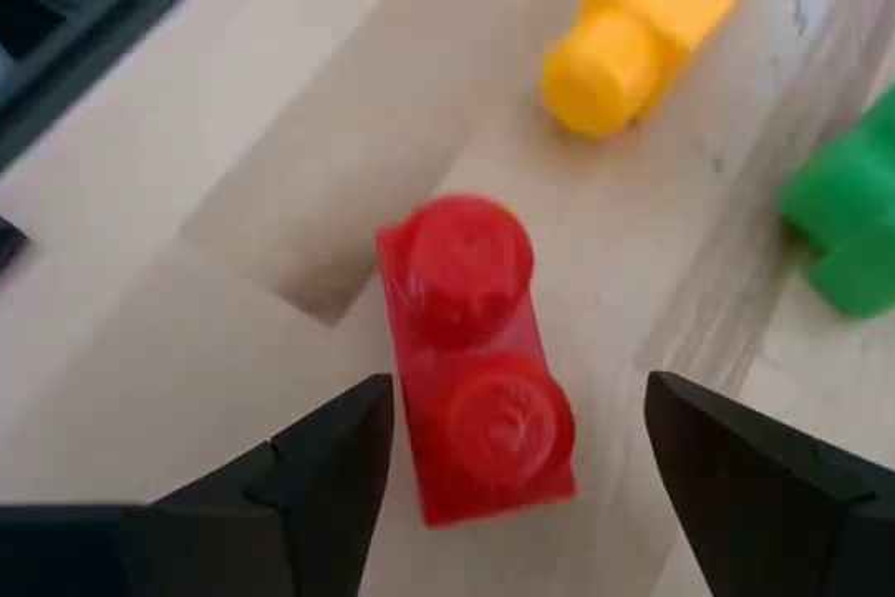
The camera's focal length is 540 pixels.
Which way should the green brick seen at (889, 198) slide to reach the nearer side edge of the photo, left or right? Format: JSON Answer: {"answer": "right"}
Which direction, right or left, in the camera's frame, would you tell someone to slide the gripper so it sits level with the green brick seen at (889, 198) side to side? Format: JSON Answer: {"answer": "right"}
